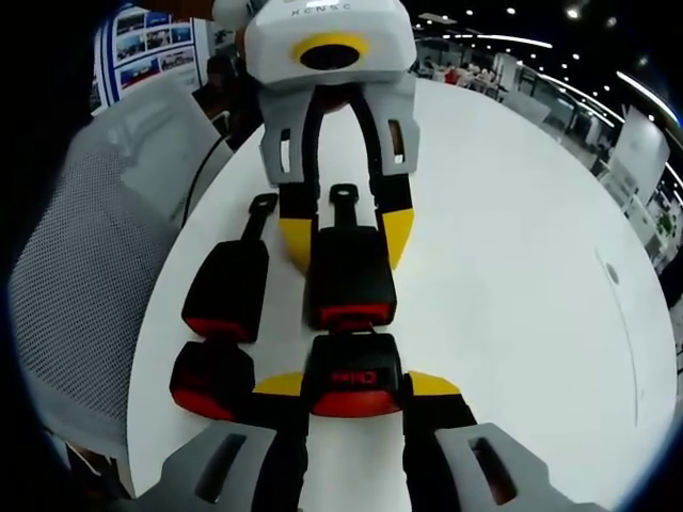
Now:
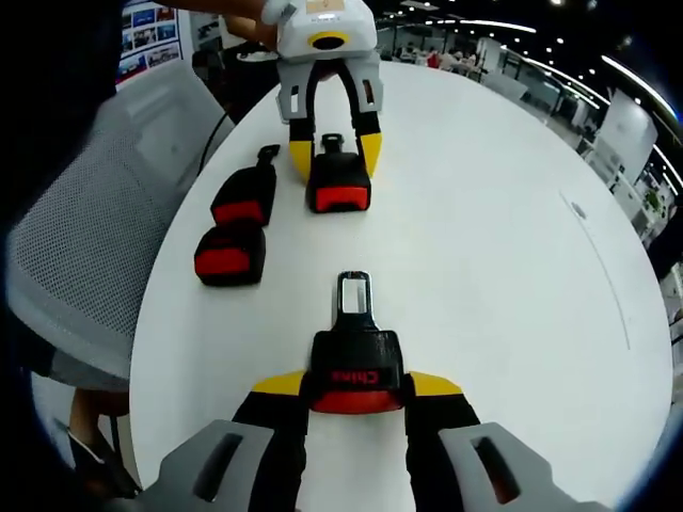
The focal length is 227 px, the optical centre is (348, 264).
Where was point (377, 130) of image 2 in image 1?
[407, 205]
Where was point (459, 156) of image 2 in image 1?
[496, 216]
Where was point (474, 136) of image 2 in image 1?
[508, 180]
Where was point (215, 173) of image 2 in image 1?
[199, 229]
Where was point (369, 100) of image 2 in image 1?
[398, 153]
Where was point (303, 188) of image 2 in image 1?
[302, 279]
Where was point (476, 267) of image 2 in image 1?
[504, 391]
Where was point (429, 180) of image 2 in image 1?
[464, 263]
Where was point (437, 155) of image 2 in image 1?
[472, 217]
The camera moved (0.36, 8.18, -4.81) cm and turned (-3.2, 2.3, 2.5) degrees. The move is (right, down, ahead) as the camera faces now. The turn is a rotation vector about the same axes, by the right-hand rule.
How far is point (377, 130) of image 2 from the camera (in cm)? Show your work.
Same point in image 1: (407, 205)
Lens distortion: too large to triangulate
Depth by eye ≈ 19.7 cm
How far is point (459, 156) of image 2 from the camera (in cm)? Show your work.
Same point in image 1: (496, 216)
Lens distortion: too large to triangulate
Depth by eye ≈ 28.3 cm
